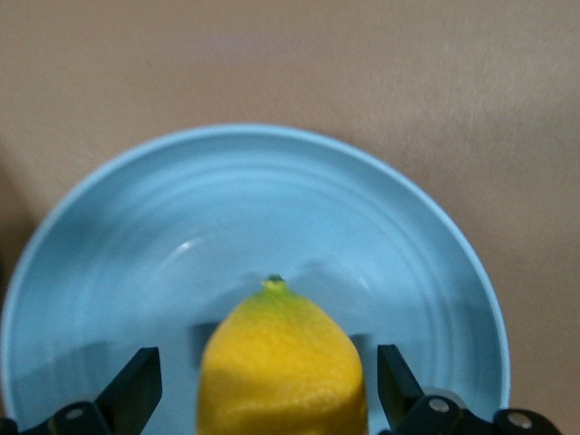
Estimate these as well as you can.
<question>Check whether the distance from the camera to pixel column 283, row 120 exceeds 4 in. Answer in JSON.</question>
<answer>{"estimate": true}</answer>
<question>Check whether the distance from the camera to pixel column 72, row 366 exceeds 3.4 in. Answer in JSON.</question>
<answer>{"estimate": true}</answer>
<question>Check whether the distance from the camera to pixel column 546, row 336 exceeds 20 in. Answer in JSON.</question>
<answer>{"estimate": false}</answer>
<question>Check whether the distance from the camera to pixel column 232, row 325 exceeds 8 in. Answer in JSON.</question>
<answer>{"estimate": false}</answer>
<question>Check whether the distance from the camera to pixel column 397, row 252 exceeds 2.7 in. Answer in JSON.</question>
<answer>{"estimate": true}</answer>
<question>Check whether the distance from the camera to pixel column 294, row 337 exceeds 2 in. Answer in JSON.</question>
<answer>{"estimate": true}</answer>
